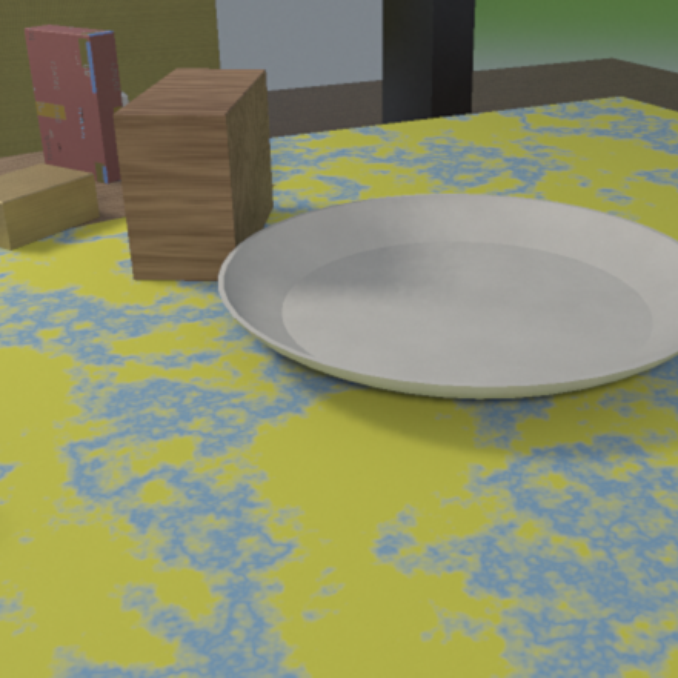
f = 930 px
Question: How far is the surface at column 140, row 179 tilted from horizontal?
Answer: About 90 deg

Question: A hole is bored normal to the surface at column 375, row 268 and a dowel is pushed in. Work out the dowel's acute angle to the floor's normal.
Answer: About 0 deg

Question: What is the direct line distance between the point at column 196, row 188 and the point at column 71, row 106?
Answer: About 26.1 cm

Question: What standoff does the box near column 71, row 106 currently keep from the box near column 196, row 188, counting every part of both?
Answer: About 9.5 cm

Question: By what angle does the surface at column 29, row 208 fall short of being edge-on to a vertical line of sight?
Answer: About 0 deg

